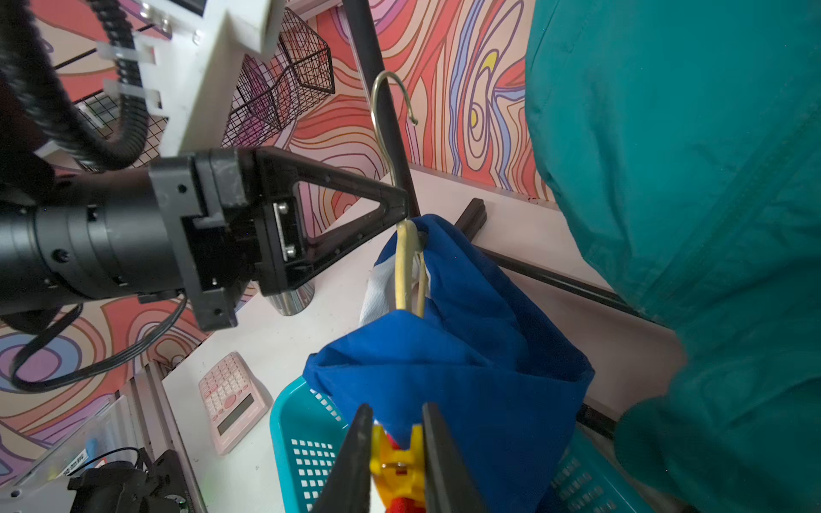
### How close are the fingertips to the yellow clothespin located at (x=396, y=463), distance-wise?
1.4cm

